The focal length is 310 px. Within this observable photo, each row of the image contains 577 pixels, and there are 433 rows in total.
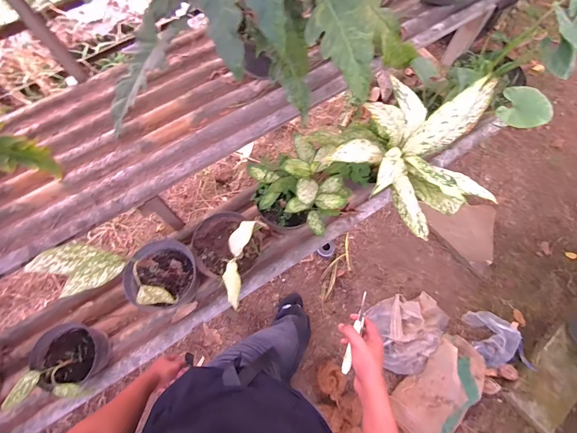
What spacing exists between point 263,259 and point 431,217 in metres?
1.057

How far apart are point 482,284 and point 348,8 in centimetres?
142.5

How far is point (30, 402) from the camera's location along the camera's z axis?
3.320 ft

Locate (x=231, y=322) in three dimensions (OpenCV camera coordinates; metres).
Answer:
(-0.273, 0.509, 1.500)

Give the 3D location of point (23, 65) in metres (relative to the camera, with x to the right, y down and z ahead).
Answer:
(-1.190, -0.677, 1.409)

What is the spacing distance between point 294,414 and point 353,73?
640mm

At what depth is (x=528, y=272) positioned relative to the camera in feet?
5.241

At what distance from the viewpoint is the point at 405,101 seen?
0.827m

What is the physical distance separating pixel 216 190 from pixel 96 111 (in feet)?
2.486

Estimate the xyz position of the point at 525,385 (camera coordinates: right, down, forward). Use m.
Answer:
(0.993, 0.708, 1.314)

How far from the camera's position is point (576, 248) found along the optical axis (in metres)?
1.674

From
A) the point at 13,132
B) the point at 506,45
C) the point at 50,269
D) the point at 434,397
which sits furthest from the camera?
the point at 434,397

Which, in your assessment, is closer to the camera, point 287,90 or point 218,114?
point 287,90

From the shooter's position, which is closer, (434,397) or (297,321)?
(297,321)

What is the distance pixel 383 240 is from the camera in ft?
5.382

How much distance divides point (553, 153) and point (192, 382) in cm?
228.7

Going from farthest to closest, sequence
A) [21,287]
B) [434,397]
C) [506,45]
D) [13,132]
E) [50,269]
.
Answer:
[21,287], [434,397], [506,45], [13,132], [50,269]

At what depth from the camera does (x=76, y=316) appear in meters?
1.107

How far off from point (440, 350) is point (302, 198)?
1.015m

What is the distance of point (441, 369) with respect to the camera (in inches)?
51.72

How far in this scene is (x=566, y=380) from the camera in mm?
1364

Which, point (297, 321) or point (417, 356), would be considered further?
point (417, 356)

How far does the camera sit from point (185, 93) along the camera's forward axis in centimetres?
108.1
